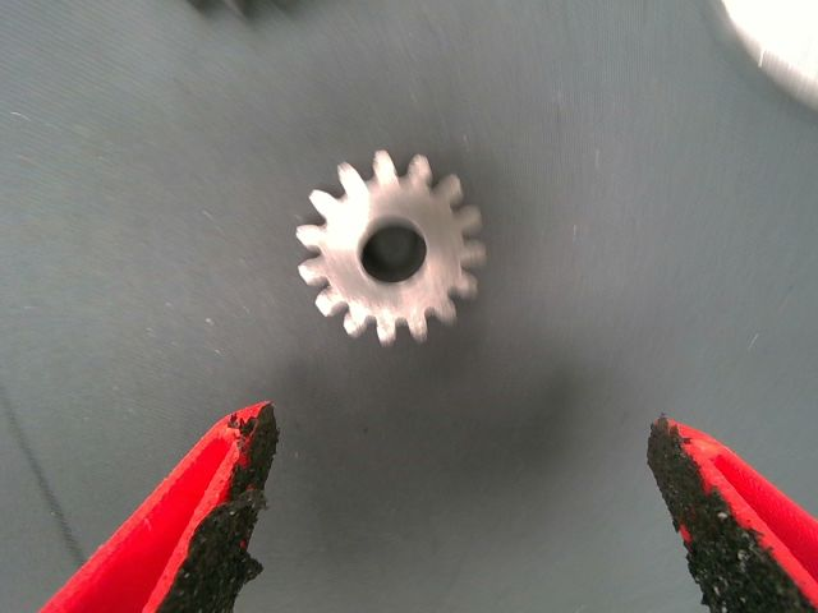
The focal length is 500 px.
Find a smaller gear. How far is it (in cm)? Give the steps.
Position in the image: (393, 248)
Edge pixels: (317, 255), (465, 238)
Apparent size = sqrt((465 - 317)**2 + (255 - 238)**2) = 149 px
Actual size ~ 3.8 cm
Depth = focal length * actual size / apparent size = 500 * 3.8 / 149 = 12.8 cm
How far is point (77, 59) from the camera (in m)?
0.116
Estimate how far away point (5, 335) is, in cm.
13.1
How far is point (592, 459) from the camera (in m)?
0.169
